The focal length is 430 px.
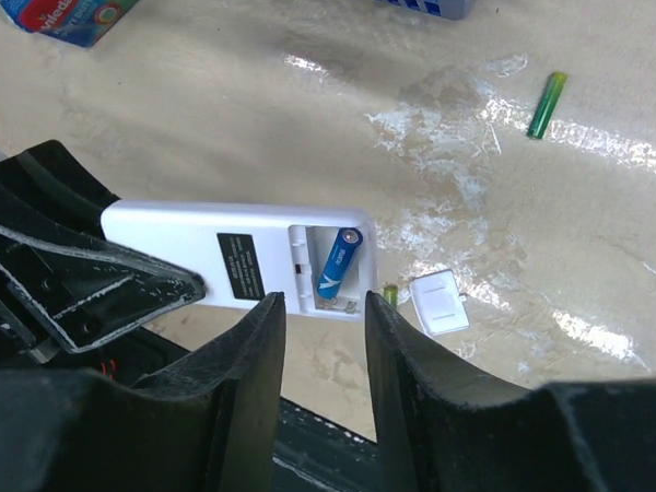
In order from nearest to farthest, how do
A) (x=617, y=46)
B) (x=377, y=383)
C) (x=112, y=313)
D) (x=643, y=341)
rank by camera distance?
(x=377, y=383) → (x=112, y=313) → (x=617, y=46) → (x=643, y=341)

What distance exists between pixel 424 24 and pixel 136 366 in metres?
0.420

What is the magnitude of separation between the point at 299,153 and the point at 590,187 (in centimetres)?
21.9

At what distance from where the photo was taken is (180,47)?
37.8 cm

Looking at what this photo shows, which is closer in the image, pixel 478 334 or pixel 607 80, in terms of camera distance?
pixel 607 80

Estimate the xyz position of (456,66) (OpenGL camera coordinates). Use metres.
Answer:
(0.092, 0.129, -0.308)

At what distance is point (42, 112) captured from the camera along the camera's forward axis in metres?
0.445

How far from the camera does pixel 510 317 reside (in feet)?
1.074

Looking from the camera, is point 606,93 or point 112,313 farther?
point 606,93

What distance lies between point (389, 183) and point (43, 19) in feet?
1.020

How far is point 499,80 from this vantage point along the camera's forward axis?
301 mm

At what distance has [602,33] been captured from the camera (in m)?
0.276

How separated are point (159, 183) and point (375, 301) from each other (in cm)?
34.0

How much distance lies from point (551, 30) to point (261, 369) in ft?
0.999

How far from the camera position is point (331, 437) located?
397 millimetres

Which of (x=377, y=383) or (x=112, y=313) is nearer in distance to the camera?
(x=377, y=383)

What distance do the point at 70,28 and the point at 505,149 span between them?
0.375 meters

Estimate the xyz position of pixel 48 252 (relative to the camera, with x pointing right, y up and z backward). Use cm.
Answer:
(-13.8, -0.3, -21.0)

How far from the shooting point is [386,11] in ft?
1.041

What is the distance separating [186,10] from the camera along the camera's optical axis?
370 millimetres

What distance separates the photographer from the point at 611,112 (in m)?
0.282

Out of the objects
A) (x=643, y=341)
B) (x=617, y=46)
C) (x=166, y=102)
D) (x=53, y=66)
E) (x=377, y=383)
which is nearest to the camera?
(x=377, y=383)

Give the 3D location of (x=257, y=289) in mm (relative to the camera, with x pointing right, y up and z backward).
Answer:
(-33, -20, -199)
